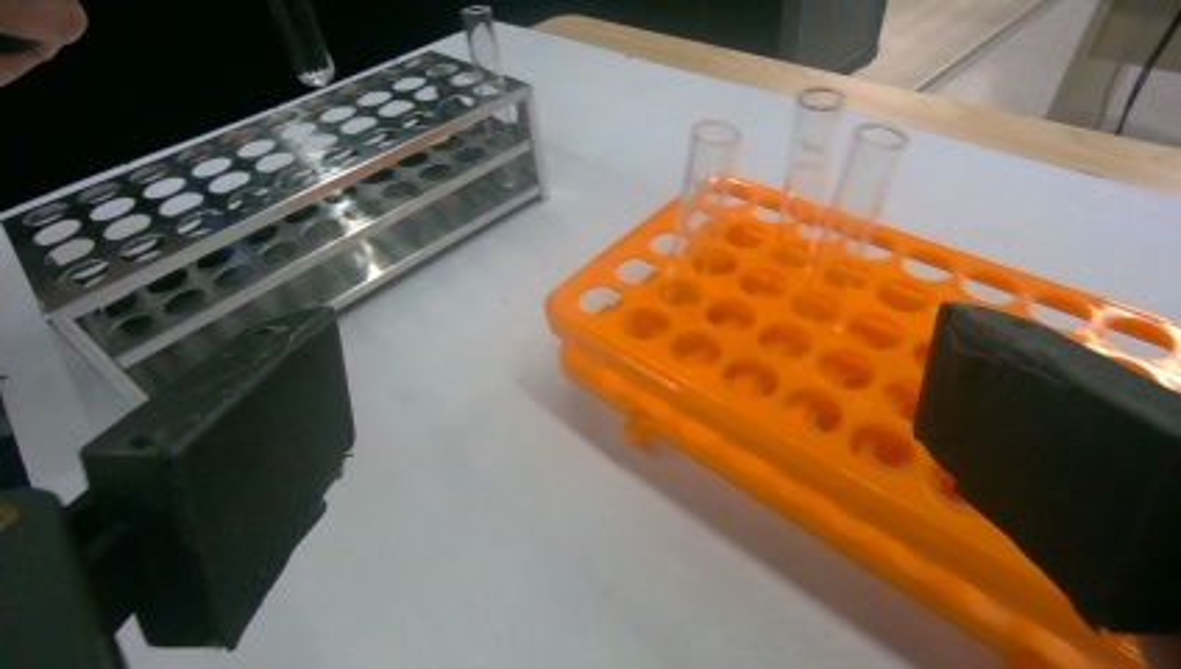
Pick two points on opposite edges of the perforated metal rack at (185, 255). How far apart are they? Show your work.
True size ≈ 24.0 cm
Opposite edges: (49, 320), (531, 101)
Apparent size = √((531 - 49)² + (320 - 101)²) = 529 px
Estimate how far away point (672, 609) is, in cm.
19.8
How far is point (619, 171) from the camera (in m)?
0.397
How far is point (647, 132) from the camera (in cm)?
43.0
